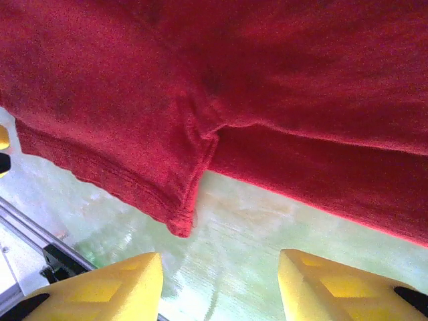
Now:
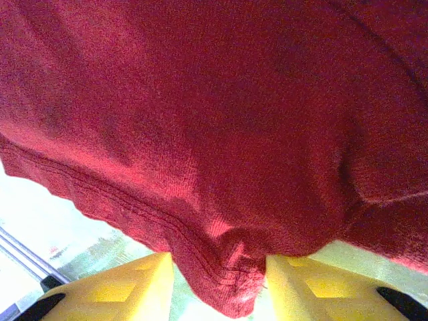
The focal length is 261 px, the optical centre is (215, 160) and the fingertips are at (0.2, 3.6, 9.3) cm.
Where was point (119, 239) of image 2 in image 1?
[103, 200]
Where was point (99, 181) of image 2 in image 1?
[88, 151]
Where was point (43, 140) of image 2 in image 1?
[52, 122]
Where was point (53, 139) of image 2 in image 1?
[59, 121]
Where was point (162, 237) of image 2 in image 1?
[129, 188]
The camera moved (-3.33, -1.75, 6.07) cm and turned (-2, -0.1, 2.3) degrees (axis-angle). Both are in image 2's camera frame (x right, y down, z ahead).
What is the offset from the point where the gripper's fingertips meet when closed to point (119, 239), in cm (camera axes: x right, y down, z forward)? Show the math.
Same point in image 1: (103, 200)
Lens distortion: small
Corrected for the turn = (103, 200) rotated by (2, 0.1, -2.3) degrees = (106, 195)
Parallax in y = 195 - 239 = -44 px
Pixels from centre = 195 - 160 = 35 px
Depth = (focal length * move down - pixels from centre * move ahead) / parallax = (261 * (-1.75) - 35 * 6.07) / (-44) = (-456.75 - 212.45) / (-44) = -669.2 / (-44) = 15.2 cm
Right of the camera = (x - centre x) * depth / focal length = (119 - 215) * 15.2 / 261 = -5.6 cm
Down from the camera = (y - centre y) * depth / focal length = (239 - 160) * 15.2 / 261 = 4.6 cm
From the fingertips = (right, down, depth) - fingertips = (-5.6, 4.6, 15.2) - (0.2, 3.6, 9.3) = (-5.8, 1.0, 5.9) cm
Would the fingertips close on that exact spot? no
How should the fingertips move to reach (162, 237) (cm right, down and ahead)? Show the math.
Same point in image 1: (129, 188)
Lens distortion: small
Corrected for the turn = (129, 188) rotated by (2, 0.1, -2.3) degrees = (131, 182)
Parallax in y = 182 - 237 = -55 px
Pixels from centre = 182 - 160 = 22 px
Depth = (focal length * move down - pixels from centre * move ahead) / parallax = (261 * (-1.75) - 22 * 6.07) / (-55) = (-456.75 - 133.54) / (-55) = -590.29 / (-55) = 10.7 cm
Right of the camera = (x - centre x) * depth / focal length = (162 - 215) * 10.7 / 261 = -2.2 cm
Down from the camera = (y - centre y) * depth / focal length = (237 - 160) * 10.7 / 261 = 3.2 cm
From the fingertips = (right, down, depth) - fingertips = (-2.2, 3.2, 10.7) - (0.2, 3.6, 9.3) = (-2.4, -0.4, 1.4) cm
Would the fingertips close on that exact spot? maybe
